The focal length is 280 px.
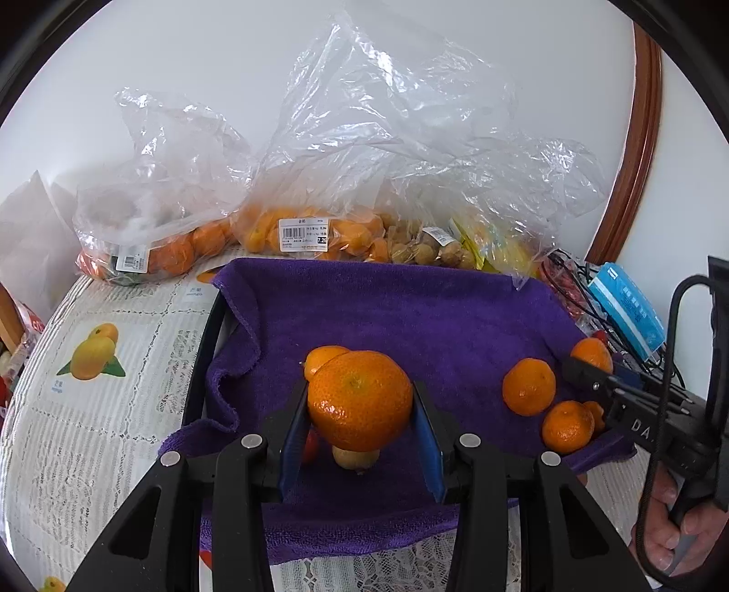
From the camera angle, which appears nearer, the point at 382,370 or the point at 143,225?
the point at 382,370

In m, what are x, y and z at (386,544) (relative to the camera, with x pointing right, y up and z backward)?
(0.012, -0.105, -0.097)

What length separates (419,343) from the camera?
8.89 inches

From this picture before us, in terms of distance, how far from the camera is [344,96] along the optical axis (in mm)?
121

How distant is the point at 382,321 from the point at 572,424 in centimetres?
17.5

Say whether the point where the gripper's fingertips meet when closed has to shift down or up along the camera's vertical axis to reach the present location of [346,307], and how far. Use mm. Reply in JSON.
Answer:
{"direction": "up", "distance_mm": 42}

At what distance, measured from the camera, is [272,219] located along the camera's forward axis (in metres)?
0.274

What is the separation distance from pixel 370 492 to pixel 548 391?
0.141 meters

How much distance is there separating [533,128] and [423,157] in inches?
15.16

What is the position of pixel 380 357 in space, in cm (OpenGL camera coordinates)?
(0.8, -1.6, -11.0)

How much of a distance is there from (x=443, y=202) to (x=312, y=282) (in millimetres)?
159

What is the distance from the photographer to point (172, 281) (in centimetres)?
23.8

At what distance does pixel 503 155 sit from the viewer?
0.161 metres

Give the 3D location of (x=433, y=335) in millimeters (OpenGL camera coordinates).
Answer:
(63, -16, -235)

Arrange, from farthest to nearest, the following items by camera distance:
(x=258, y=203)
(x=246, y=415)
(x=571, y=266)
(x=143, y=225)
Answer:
(x=571, y=266) → (x=258, y=203) → (x=143, y=225) → (x=246, y=415)

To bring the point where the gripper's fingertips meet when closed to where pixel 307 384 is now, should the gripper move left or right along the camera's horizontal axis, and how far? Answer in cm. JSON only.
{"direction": "left", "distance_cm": 2.1}

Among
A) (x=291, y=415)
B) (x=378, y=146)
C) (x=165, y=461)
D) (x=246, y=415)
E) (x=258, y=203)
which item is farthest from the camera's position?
(x=258, y=203)

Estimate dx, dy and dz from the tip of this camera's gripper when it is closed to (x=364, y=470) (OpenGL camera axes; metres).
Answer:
(0.003, -0.051, -0.008)

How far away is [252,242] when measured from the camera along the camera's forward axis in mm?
286

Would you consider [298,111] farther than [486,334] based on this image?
No

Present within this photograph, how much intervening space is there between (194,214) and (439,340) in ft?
0.725

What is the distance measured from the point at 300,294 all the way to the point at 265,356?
0.223 feet

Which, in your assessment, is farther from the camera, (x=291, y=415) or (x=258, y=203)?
(x=258, y=203)

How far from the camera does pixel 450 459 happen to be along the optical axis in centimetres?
7.0

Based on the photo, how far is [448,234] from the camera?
323 millimetres

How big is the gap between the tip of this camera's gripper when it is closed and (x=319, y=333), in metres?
0.096

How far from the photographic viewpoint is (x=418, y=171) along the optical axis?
232 mm
